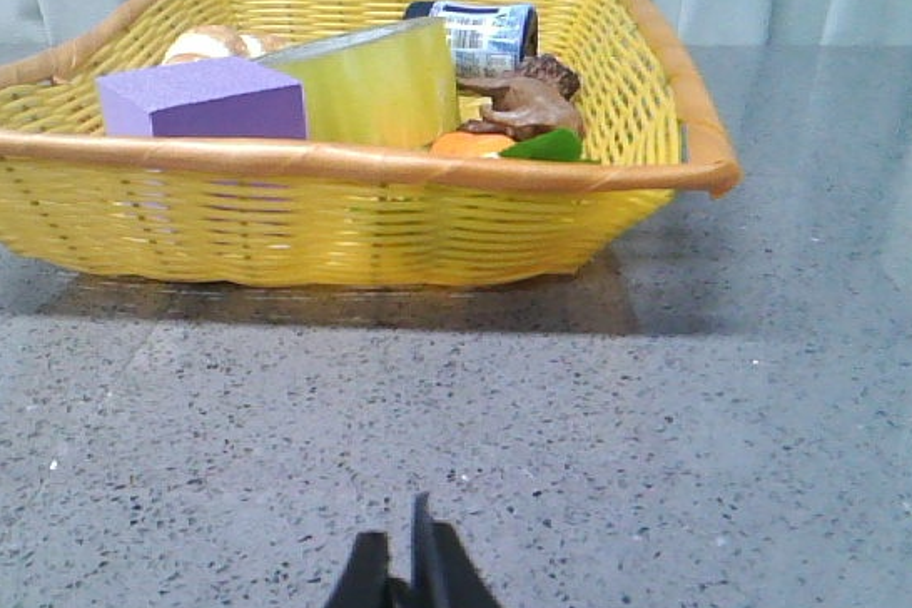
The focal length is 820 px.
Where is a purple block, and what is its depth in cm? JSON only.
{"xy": [199, 102], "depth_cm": 29.3}
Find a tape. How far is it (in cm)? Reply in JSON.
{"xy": [373, 86], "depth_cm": 36.5}
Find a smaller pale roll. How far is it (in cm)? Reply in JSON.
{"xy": [206, 42], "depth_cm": 44.2}
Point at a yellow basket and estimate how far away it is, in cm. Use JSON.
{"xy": [299, 219], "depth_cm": 27.8}
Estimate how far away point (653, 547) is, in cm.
20.4
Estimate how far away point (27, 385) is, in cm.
27.0
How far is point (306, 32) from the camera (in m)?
0.577
